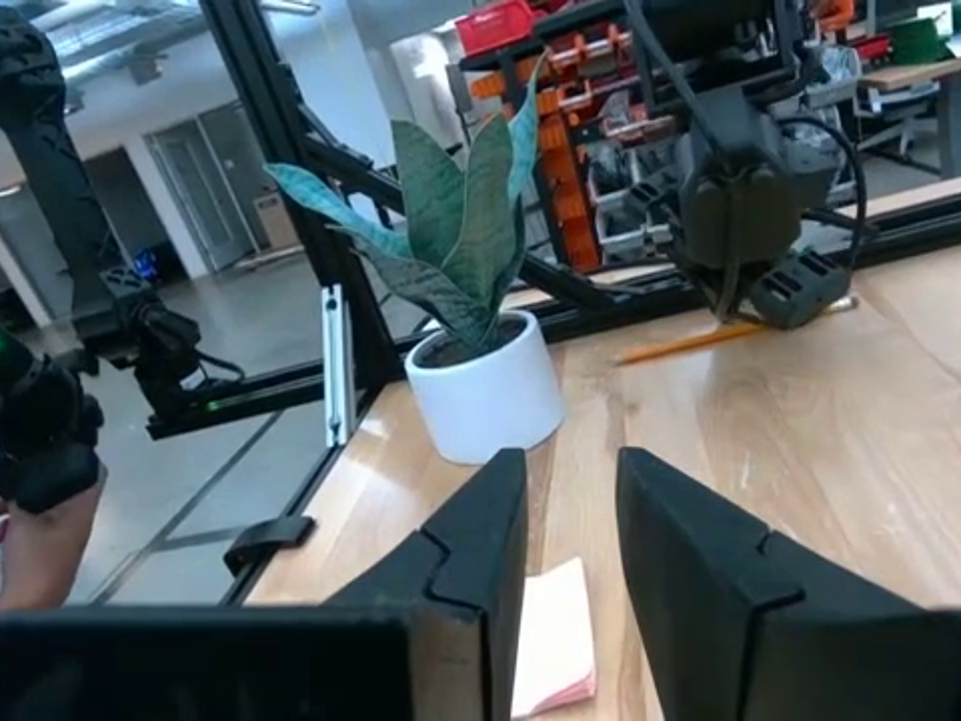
### How far are the pincers' tips from the small white pot located at <485, 391>? Measure in mm. Answer in JSON.
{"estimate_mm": 308}

